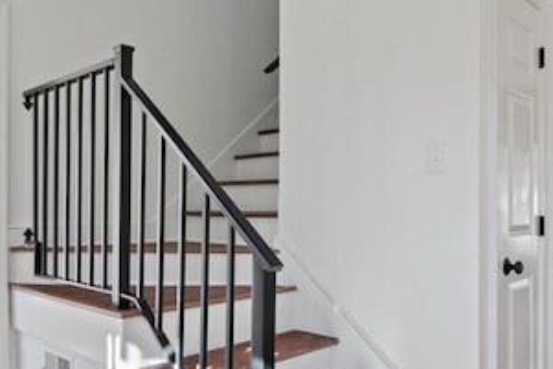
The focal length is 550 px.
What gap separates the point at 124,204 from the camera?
2.05 m

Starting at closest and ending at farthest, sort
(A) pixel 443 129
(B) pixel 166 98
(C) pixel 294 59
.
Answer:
1. (A) pixel 443 129
2. (C) pixel 294 59
3. (B) pixel 166 98

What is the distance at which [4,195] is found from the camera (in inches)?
107

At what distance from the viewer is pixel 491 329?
2048 mm

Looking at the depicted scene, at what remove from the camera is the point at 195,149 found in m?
3.62

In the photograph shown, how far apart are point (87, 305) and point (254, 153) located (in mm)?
1919

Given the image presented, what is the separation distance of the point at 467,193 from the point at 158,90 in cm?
210

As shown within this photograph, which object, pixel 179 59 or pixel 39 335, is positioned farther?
pixel 179 59

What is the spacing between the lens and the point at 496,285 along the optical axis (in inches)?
82.1

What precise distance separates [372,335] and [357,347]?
90mm

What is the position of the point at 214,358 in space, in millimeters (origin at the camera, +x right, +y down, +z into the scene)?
(-248, 696, 2181)

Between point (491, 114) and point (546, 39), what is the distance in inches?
31.7

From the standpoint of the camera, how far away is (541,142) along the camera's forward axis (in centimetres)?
254

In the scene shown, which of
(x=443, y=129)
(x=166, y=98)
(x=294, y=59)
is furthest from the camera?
(x=166, y=98)

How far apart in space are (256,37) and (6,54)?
1.85 metres

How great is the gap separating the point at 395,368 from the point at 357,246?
0.52 m

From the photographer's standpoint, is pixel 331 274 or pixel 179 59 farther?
pixel 179 59

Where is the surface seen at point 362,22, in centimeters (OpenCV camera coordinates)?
(37, -70, 242)

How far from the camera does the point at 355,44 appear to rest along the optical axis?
2448 mm

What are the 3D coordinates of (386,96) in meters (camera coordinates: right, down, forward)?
(0.46, -0.37, 2.32)

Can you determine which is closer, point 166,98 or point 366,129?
point 366,129

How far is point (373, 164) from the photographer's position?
2353 millimetres

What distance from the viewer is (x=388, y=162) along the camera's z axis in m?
2.30
